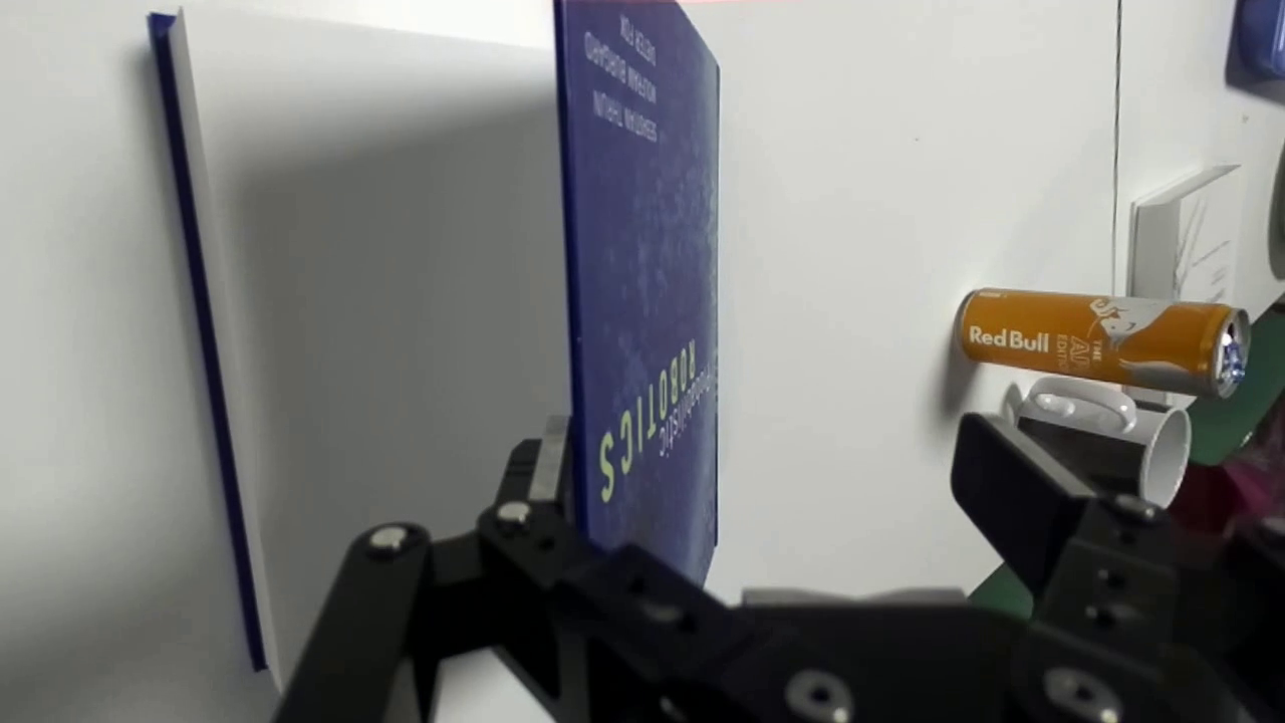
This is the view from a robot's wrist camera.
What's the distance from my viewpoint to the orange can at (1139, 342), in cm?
42.0 cm
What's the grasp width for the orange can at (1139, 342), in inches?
2.1 in
